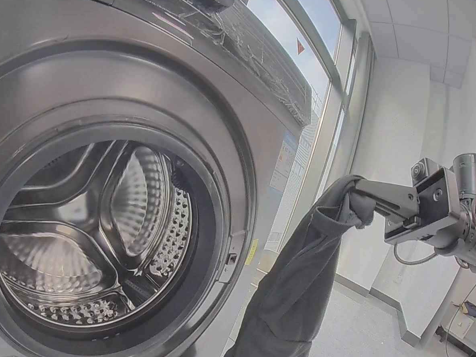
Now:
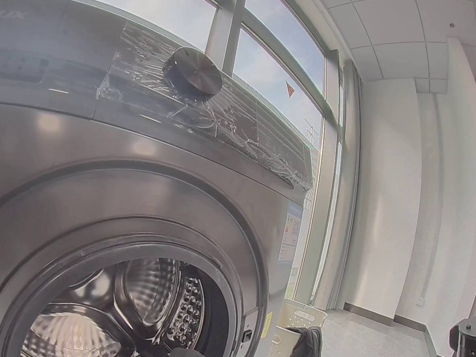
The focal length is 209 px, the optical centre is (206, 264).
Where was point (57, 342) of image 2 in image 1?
[38, 268]
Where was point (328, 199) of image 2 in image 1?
[322, 163]
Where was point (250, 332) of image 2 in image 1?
[235, 255]
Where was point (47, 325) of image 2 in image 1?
[30, 251]
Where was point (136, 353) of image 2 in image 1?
[117, 284]
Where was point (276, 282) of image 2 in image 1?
[265, 209]
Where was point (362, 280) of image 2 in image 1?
[345, 249]
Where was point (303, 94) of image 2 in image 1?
[313, 54]
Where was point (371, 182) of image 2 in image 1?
[368, 155]
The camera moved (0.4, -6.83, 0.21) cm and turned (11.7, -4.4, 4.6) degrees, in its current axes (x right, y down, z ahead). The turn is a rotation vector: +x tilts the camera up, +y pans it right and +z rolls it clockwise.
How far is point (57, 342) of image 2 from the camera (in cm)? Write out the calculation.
Match in image 1: (38, 268)
Lens distortion: too large to triangulate
Depth ~ 40.8 cm
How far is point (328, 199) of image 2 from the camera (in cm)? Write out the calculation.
Match in image 1: (322, 163)
Lens distortion: too large to triangulate
Depth ~ 176.0 cm
